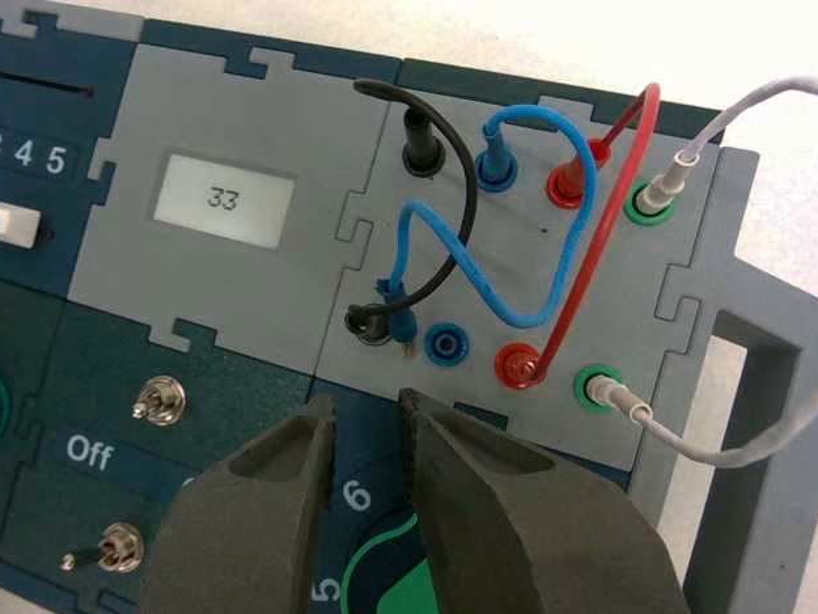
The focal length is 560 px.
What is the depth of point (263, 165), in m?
0.20
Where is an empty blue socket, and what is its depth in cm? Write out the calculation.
Location: (448, 344)
Endpoints: (447, 322), (447, 367)
Apparent span = 367 − 322 = 45 px
Physical span ≈ 1.4 cm
Distance from the camera = focal length × physical span / apparent span = 560 × 1.4 / 45 = 17.4 cm
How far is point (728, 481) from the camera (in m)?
0.17
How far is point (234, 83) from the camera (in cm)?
20.0
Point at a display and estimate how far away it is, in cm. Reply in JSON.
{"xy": [224, 198], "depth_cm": 19.9}
